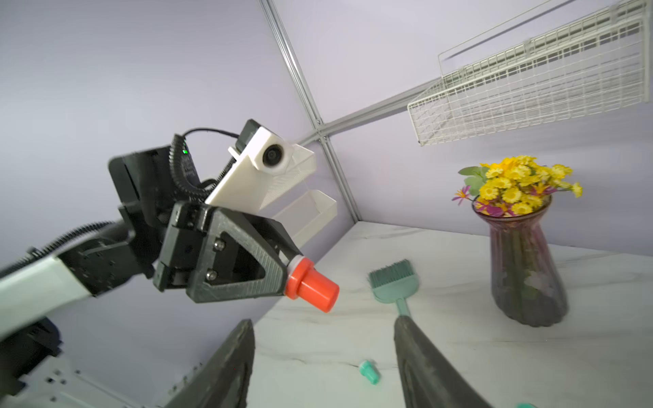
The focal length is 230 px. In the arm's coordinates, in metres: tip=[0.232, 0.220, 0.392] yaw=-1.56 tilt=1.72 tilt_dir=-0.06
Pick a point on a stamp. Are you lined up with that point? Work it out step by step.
Stamp: pixel (315, 288)
Where the gripper would land if lowered vertically: below the picture
Error right in the picture ≈ -0.011 m
Error up in the picture ≈ 0.043 m
Picture right, in the arm's axes = (cos(yaw), sin(yaw)) = (cos(-1.56), sin(-1.56)) = (0.011, -1.000)
Picture up, in the arm's axes = (-sin(yaw), cos(yaw)) = (1.000, 0.011)
Move = error right × picture right + error up × picture up = -0.011 × (0.011, -1.000) + 0.043 × (1.000, 0.011) = (0.043, 0.011) m
Target = tip + move = (0.232, 0.220) + (0.043, 0.011) = (0.275, 0.231) m
Length of the move = √(0.043² + 0.011²) = 0.044 m
Lined up (within 0.02 m)? 0.044 ≥ 0.02, so no
